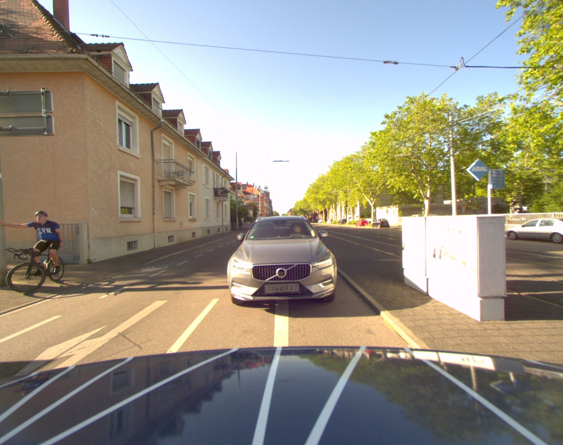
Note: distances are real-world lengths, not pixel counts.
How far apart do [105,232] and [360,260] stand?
10.2 metres

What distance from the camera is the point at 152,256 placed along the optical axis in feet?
38.4

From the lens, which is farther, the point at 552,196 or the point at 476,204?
the point at 476,204

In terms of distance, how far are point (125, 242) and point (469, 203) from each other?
51.7 meters

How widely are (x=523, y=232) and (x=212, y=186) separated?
25.0 metres

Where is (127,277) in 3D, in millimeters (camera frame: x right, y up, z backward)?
(-5077, -1794, -8082)

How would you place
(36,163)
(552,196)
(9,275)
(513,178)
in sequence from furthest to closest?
(513,178) > (552,196) > (36,163) > (9,275)

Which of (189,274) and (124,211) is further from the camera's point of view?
(124,211)

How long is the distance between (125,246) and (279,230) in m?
9.23

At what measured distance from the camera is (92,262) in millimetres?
9370

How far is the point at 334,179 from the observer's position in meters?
58.5

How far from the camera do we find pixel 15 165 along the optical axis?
9.08 metres

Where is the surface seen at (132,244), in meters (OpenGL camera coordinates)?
(-7.34, -1.09, -12.14)

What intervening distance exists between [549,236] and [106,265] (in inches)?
889

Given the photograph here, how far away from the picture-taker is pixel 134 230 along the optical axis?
12.1 meters

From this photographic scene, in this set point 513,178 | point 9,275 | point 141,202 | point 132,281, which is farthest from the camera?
point 513,178

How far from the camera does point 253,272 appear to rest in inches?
150

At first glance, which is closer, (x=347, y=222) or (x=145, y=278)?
(x=145, y=278)

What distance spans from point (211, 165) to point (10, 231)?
65.0ft

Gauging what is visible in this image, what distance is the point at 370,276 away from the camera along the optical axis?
21.8 ft

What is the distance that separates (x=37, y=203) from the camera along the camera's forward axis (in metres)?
9.13

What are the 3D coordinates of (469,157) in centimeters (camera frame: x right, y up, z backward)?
(2115, 729, -2812)

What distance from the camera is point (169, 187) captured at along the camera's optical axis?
52.2 ft
